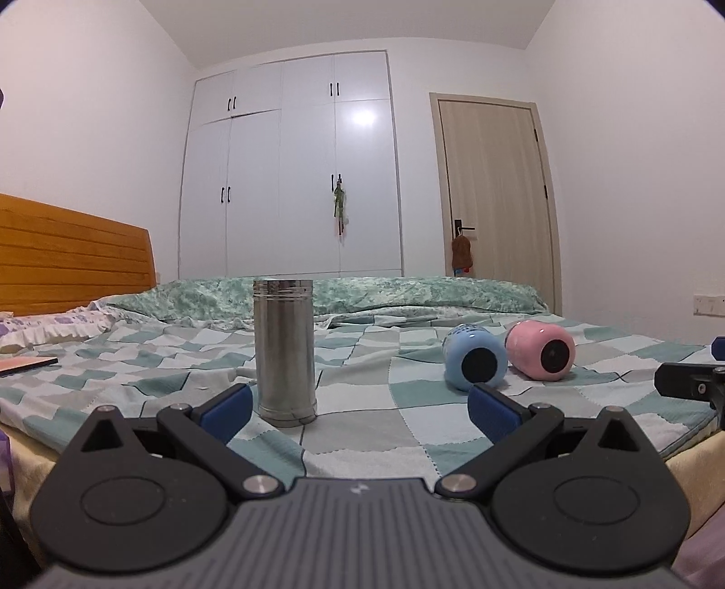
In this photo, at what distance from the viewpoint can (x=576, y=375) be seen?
0.407 m

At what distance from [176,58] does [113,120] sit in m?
1.069

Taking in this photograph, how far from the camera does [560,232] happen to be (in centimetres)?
229.9

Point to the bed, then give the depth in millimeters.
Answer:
[362,435], 295 millimeters

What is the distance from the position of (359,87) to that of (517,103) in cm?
133.4

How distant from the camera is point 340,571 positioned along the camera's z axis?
0.040 meters

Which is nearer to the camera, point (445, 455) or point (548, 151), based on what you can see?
point (445, 455)

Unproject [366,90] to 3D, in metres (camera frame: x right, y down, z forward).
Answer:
(0.031, -1.685, 2.323)

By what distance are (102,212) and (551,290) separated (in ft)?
10.258

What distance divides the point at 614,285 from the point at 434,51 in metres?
2.351

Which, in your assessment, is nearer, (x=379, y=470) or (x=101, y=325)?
(x=379, y=470)

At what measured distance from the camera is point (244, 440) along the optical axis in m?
0.267

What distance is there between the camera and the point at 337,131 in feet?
7.684

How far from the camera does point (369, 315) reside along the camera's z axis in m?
1.106

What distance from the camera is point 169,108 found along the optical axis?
2.070 m

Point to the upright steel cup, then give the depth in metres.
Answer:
[285, 351], 0.326 metres

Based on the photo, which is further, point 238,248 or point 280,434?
point 238,248

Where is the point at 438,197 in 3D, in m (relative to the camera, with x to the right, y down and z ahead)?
(0.550, -0.762, 2.335)

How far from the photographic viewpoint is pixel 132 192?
5.849 feet
